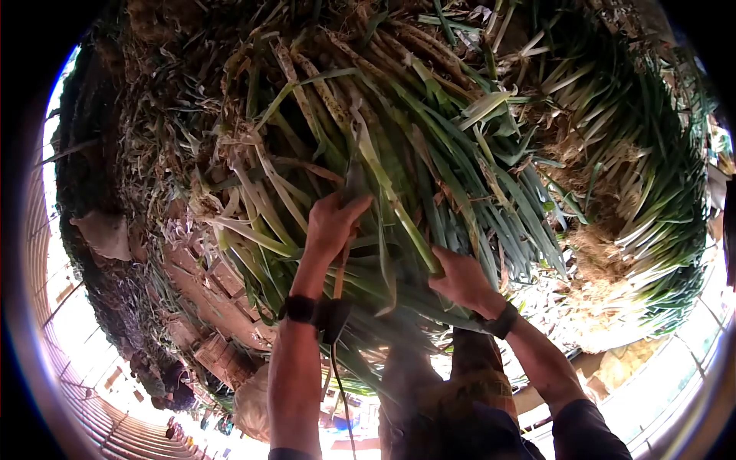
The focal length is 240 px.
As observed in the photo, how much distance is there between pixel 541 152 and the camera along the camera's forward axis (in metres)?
0.790

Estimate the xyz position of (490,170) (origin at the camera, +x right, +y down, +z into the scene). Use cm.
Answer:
(22.4, -13.5, 45.3)

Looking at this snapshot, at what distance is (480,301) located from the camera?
0.342m

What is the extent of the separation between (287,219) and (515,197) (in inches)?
22.75

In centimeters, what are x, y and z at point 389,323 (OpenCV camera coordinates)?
(1.5, 24.5, 61.6)

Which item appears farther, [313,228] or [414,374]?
[414,374]

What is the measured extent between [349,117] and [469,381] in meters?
0.754

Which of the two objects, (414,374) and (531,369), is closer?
(531,369)

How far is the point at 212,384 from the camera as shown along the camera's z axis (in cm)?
171.0

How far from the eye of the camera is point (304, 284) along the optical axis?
30.8 cm

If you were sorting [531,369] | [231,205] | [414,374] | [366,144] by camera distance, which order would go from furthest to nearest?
[414,374]
[231,205]
[366,144]
[531,369]

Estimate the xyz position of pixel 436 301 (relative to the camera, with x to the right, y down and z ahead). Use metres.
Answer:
(0.142, 0.183, 0.613)

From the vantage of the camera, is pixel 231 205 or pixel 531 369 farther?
pixel 231 205

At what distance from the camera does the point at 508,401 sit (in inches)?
17.09

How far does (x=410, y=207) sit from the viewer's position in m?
0.538

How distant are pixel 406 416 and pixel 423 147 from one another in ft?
2.273

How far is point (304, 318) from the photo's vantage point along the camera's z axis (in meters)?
0.294

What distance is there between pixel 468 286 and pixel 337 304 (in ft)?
0.677

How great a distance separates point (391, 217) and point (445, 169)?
6.42 inches

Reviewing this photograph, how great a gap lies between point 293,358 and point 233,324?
1.756 meters

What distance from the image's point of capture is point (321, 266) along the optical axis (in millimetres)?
325

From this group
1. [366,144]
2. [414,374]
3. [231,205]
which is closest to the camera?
[366,144]

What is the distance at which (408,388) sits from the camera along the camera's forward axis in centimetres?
58.6
